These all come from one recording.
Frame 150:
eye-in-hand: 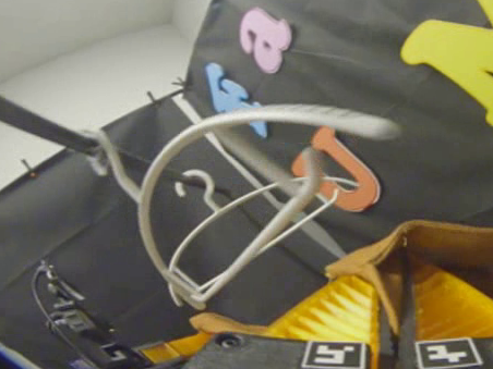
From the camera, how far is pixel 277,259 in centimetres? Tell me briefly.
114.3 centimetres, roughly.

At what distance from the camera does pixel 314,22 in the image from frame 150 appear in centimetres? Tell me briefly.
Roughly 64.7 centimetres from the viewpoint.

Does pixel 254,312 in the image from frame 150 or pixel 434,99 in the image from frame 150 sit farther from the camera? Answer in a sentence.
My answer is pixel 254,312 in the image from frame 150.

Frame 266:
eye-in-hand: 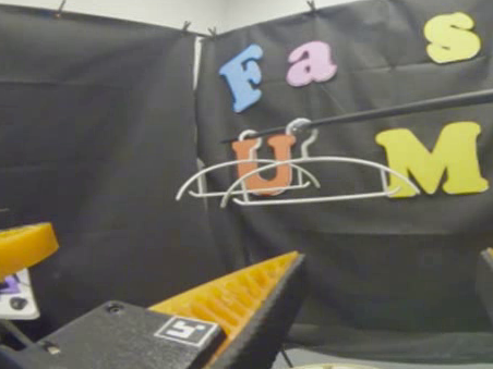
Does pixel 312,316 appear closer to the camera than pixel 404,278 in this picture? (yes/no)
no

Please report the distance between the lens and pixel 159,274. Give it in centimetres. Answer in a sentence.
That's 143.1 centimetres.

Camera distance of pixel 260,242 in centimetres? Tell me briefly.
128.0 centimetres.

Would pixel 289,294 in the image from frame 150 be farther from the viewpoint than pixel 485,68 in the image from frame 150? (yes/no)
yes

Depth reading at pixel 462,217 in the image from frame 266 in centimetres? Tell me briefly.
Depth: 84.4 centimetres.

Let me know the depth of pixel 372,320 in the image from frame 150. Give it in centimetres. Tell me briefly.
Somewhere near 9.3 centimetres.

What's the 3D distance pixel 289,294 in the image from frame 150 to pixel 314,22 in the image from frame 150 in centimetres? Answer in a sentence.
I get 99.6 centimetres.

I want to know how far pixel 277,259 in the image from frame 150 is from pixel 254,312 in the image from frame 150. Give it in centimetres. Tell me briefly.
~32.8 centimetres

